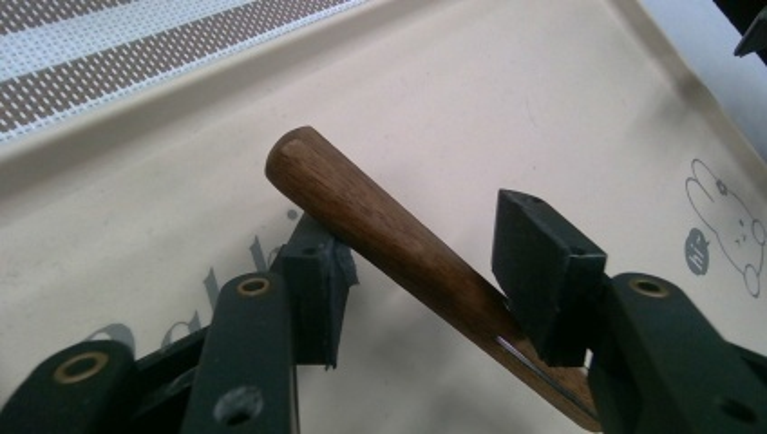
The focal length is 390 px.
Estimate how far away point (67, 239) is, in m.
0.083
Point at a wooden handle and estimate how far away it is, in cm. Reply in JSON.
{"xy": [312, 174], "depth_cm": 7.3}
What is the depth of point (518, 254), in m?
0.087
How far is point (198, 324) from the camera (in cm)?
8.9
